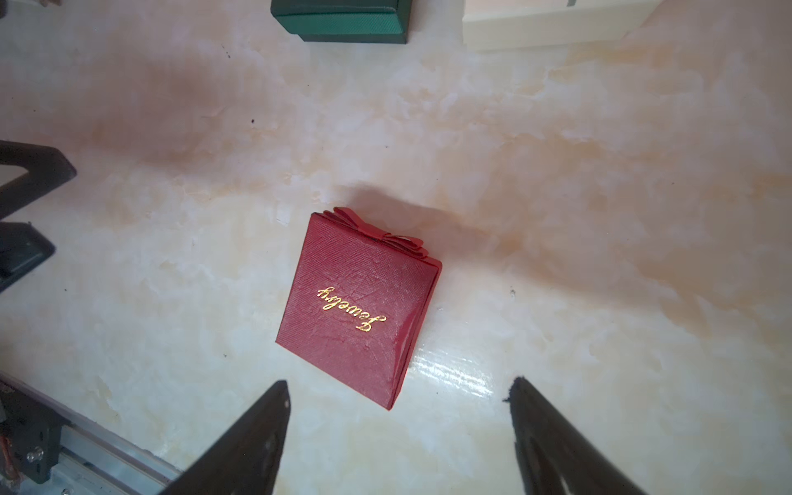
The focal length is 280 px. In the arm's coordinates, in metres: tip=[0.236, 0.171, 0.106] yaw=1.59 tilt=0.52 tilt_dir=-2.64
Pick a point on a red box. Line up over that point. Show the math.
Red box: at (367, 275)
Spot straight below the gripper: (434, 318)
Error right in the image ≈ -0.032 m
Error up in the image ≈ 0.032 m
Image right, in the arm's axes = (cos(yaw), sin(yaw)) = (cos(1.59), sin(1.59)) = (-0.019, 1.000)
Image up, in the arm's axes = (-sin(yaw), cos(yaw)) = (-1.000, -0.019)
Move = error right × image right + error up × image up = -0.032 × (-0.019, 1.000) + 0.032 × (-1.000, -0.019) = (-0.031, -0.033) m
Goal = tip + move = (0.236, 0.171) + (-0.031, -0.033) = (0.205, 0.138) m
Distance to move = √((-0.031)² + (-0.033)²) = 0.045 m
Lined up before moving (within 0.02 m)? 0.045 ≥ 0.02, so no
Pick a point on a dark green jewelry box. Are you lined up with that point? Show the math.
Dark green jewelry box: at (347, 21)
Spot straight below the gripper: (434, 318)
Error right in the image ≈ -0.050 m
Error up in the image ≈ 0.173 m
Image right, in the arm's axes = (cos(yaw), sin(yaw)) = (cos(1.59), sin(1.59)) = (-0.019, 1.000)
Image up, in the arm's axes = (-sin(yaw), cos(yaw)) = (-1.000, -0.019)
Move = error right × image right + error up × image up = -0.050 × (-0.019, 1.000) + 0.173 × (-1.000, -0.019) = (-0.172, -0.053) m
Goal = tip + move = (0.236, 0.171) + (-0.172, -0.053) = (0.064, 0.118) m
Distance to move = √((-0.172)² + (-0.053)²) = 0.180 m
Lined up (within 0.02 m)? 0.180 ≥ 0.02, so no
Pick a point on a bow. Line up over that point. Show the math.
Bow: at (342, 215)
Spot straight below the gripper: (434, 318)
Error right in the image ≈ -0.052 m
Error up in the image ≈ 0.063 m
Image right, in the arm's axes = (cos(yaw), sin(yaw)) = (cos(1.59), sin(1.59)) = (-0.019, 1.000)
Image up, in the arm's axes = (-sin(yaw), cos(yaw)) = (-1.000, -0.019)
Move = error right × image right + error up × image up = -0.052 × (-0.019, 1.000) + 0.063 × (-1.000, -0.019) = (-0.062, -0.053) m
Goal = tip + move = (0.236, 0.171) + (-0.062, -0.053) = (0.174, 0.118) m
Distance to move = √((-0.062)² + (-0.053)²) = 0.082 m
Lined up before moving (within 0.02 m)? 0.082 ≥ 0.02, so no
